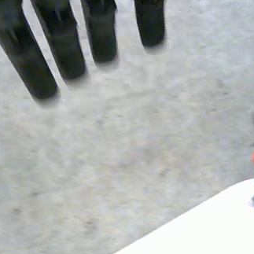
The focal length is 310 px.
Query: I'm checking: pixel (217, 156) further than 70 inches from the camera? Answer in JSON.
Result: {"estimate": false}
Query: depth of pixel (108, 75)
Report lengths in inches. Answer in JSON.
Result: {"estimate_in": 27.4}
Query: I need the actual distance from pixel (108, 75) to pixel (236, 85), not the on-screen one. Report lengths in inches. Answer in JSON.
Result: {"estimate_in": 16.2}
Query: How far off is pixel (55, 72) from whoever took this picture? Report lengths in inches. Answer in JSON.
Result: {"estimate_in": 25.1}
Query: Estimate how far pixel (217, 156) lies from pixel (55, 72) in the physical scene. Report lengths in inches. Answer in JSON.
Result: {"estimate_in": 17.8}
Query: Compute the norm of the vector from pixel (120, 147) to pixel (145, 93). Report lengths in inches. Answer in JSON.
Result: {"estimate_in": 5.9}
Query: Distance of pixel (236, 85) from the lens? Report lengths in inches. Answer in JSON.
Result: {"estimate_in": 35.2}
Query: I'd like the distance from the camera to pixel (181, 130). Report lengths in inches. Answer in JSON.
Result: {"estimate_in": 29.9}
